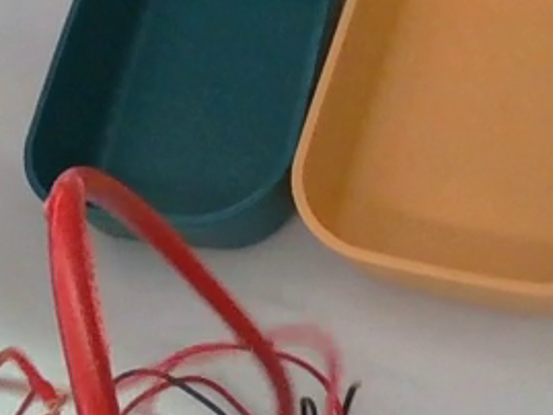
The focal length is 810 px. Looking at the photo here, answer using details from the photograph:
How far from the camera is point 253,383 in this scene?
43.6cm

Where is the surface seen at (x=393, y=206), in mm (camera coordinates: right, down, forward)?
(62, 0, 459)

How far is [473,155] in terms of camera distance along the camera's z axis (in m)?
0.46

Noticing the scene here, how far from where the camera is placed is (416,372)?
419mm

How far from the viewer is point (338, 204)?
456mm

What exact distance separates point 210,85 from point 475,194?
0.588ft

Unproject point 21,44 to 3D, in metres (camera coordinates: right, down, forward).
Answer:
(-0.191, -0.124, 0.592)

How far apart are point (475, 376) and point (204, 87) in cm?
24.3

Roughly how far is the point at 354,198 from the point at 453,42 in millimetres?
111

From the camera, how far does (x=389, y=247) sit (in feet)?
1.47

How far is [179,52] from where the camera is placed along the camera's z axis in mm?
544

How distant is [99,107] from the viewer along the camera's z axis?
52.4cm

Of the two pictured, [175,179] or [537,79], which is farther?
[175,179]

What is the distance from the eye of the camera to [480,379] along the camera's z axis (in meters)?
0.41

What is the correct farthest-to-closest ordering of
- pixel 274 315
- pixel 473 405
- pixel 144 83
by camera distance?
pixel 144 83, pixel 274 315, pixel 473 405

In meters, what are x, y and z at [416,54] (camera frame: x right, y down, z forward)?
(0.079, -0.089, 0.497)

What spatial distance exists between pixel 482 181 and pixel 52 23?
33.2 cm

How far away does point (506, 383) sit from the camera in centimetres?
40.8

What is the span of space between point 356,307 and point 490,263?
0.229 ft

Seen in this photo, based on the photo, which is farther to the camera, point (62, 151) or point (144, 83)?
point (144, 83)

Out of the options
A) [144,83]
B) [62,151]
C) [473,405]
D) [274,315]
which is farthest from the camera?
[144,83]

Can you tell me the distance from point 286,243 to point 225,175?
0.06 meters

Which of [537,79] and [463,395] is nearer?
[463,395]
